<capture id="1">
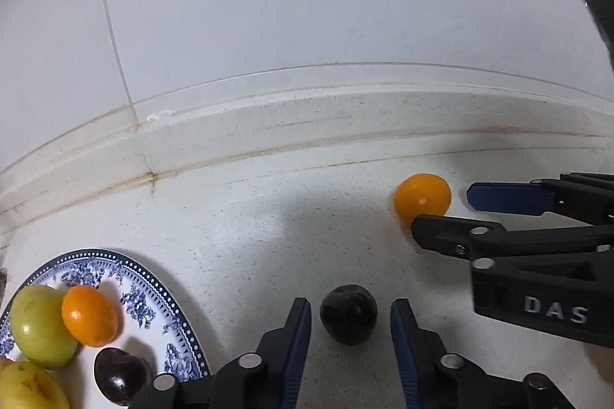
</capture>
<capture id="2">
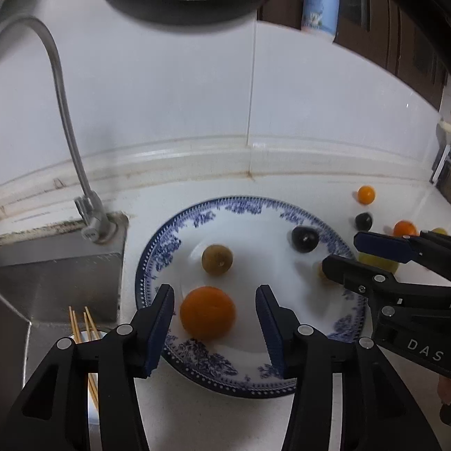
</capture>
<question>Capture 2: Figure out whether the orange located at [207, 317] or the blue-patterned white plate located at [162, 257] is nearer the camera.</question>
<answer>The orange, by the look of it.</answer>
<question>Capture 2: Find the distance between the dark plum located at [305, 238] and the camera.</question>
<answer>0.201 m from the camera.</answer>
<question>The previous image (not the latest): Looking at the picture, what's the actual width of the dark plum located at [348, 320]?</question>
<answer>0.025 m or so.</answer>
